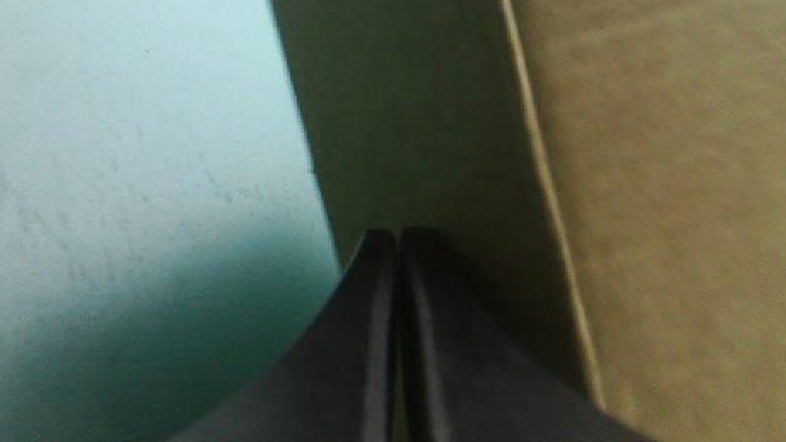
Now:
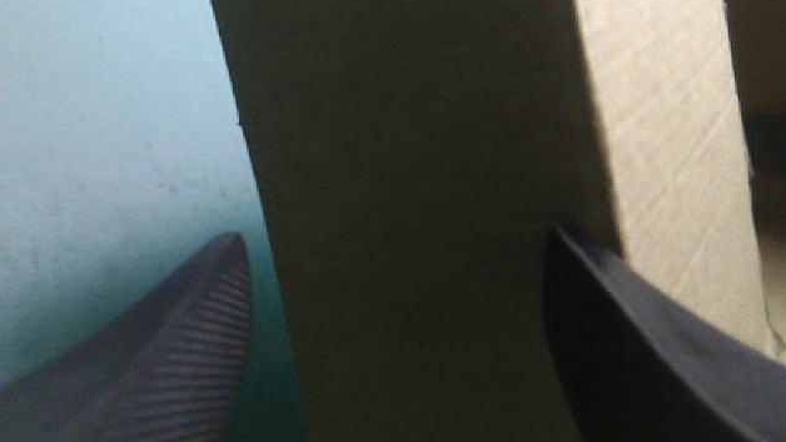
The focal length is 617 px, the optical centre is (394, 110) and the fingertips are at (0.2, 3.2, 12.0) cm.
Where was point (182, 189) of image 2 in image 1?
[237, 199]
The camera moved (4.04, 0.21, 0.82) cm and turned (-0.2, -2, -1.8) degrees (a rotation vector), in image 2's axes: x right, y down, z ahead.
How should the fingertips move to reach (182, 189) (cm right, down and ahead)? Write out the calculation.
Same point in image 1: (237, 199)
Lens distortion: small
With the camera's turn undone = (237, 199) rotated by (0.2, 2, 1.8) degrees = (257, 191)
Disparity in x = 257 - 182 = 75 px
Pixels from centre = 257 - 394 = -137 px
Depth = (focal length * move right - pixels from centre * move ahead) / disparity = (617 * 4.04 - (-137) * 0.82) / 75 = (2492.68 - (-112.34)) / 75 = 2605.02 / 75 = 34.7 cm
Right of the camera = (x - centre x) * depth / focal length = (182 - 394) * 34.7 / 617 = -11.9 cm
Down from the camera = (y - centre y) * depth / focal length = (189 - 110) * 34.7 / 617 = 4.4 cm
Offset = (right, down, depth) - fingertips = (-11.9, 4.4, 34.7) - (0.2, 3.2, 12.0) = (-12.1, 1.2, 22.7) cm
If I closed now, would that point be between the fingertips? no
